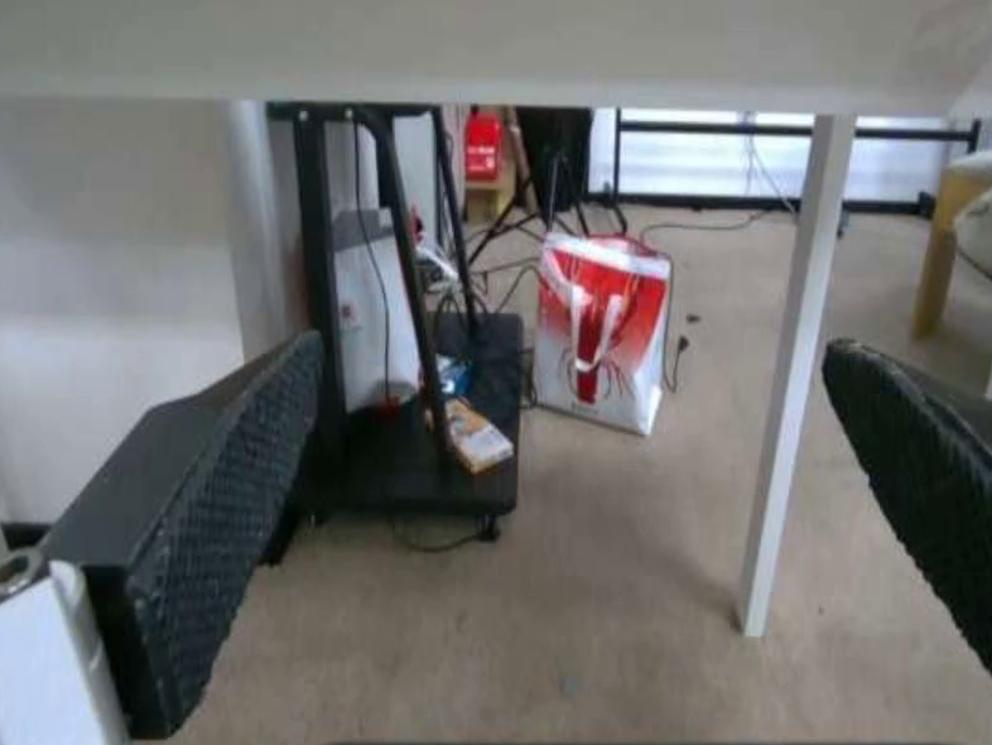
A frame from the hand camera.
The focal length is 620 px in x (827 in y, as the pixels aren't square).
<question>0.1 metres wide hole, the bag at (x=602, y=296) pass or not
Yes or no?</question>
<answer>No</answer>
